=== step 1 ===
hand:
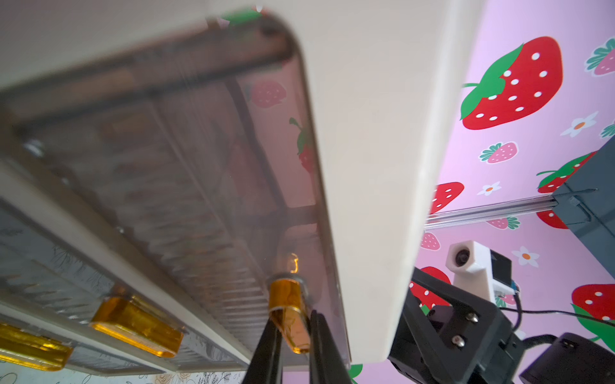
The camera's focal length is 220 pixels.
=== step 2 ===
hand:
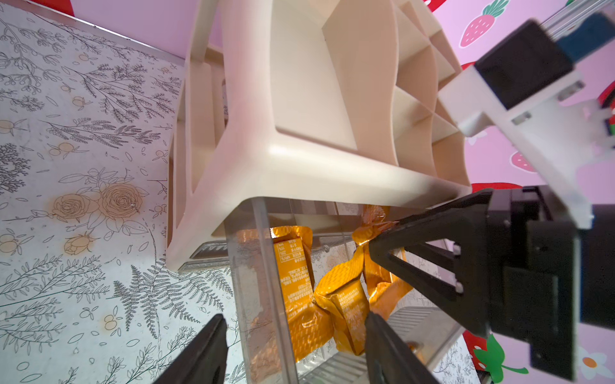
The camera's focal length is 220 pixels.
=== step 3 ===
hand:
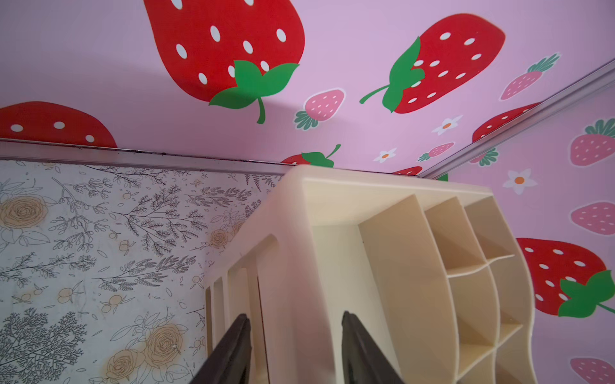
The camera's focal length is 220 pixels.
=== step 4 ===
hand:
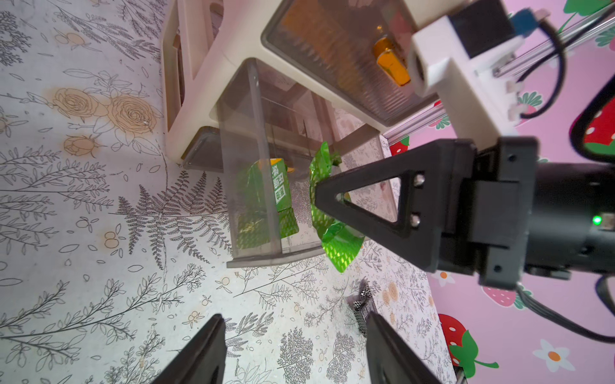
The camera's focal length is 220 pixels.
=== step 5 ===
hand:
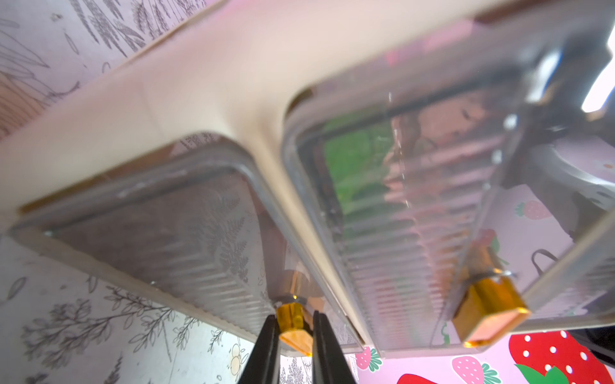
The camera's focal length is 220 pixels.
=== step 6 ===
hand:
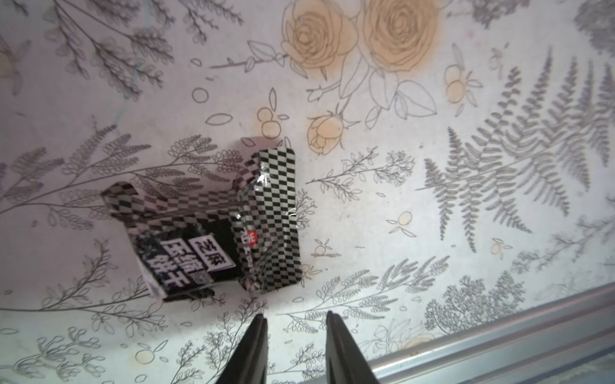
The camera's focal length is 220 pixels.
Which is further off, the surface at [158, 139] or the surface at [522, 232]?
the surface at [522, 232]
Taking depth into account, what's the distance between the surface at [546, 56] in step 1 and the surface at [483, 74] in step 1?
11.0 cm
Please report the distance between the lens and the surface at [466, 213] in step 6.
12.2 cm
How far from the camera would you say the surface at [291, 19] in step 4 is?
12.1 cm
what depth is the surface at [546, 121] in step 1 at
49.3 cm
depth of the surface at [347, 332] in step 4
32.9 cm
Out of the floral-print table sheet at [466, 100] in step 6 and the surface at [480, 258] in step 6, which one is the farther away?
the surface at [480, 258] in step 6
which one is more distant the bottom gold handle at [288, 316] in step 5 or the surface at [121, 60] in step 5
the surface at [121, 60] in step 5
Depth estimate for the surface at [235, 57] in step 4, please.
13.4 cm
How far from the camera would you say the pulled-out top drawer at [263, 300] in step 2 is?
10.3 cm
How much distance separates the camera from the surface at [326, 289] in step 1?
9.6 cm
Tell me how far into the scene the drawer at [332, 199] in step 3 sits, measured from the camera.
11.8 cm
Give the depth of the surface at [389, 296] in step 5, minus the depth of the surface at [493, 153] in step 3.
-50.7 cm
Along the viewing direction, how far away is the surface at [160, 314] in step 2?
23.3 cm
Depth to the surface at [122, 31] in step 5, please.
11.6 cm
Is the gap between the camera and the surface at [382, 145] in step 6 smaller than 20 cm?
yes
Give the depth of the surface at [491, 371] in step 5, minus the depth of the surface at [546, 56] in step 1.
14.1 cm
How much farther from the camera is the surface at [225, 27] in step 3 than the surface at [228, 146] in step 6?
12.7 cm
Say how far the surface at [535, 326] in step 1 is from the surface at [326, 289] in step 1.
77.7 cm
